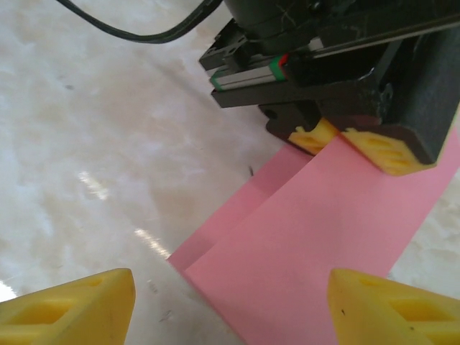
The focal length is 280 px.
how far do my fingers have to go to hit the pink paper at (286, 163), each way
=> Right 3.6 cm / up 0.0 cm / forward 9.8 cm.
